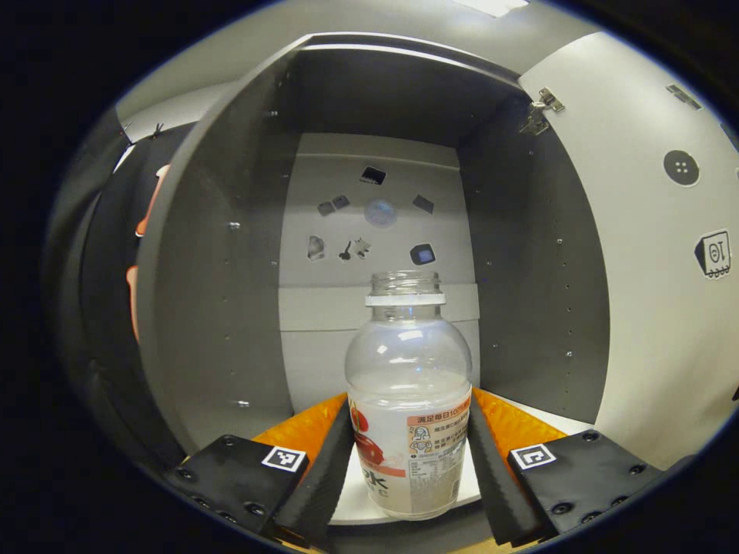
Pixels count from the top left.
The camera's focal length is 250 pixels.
Say whether pixel <197, 285> sits closer to the lens than the bottle near <408, 400> does. Yes or no?
no

Tell me the distance between pixel <597, 280> and the bottle near <408, 400>.
25.2 cm

Is it pixel <309, 175> or pixel <553, 259> that's closer to the camera?
pixel <553, 259>

Along the viewing direction, how far away is pixel <559, 298>?
23.9 cm

